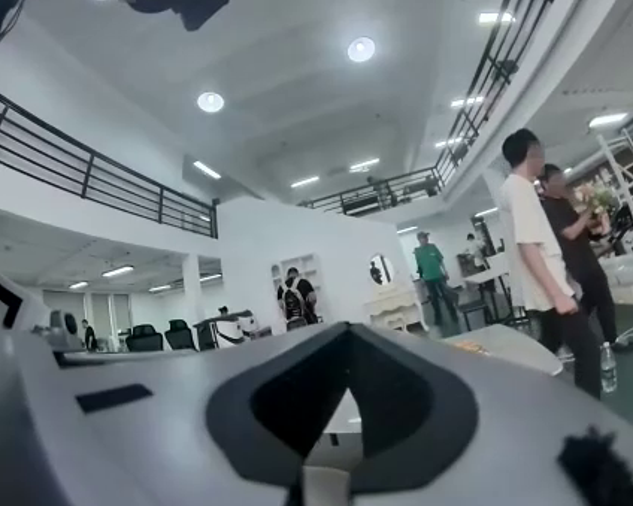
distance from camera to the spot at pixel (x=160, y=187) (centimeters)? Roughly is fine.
390cm
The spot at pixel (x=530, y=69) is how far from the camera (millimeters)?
1171mm
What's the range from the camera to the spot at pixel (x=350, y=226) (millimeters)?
4395mm
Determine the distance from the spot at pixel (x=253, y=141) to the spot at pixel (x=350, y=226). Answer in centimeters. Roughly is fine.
329cm
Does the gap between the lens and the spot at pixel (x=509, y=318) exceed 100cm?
yes
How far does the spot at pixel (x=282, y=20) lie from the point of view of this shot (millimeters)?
2418mm
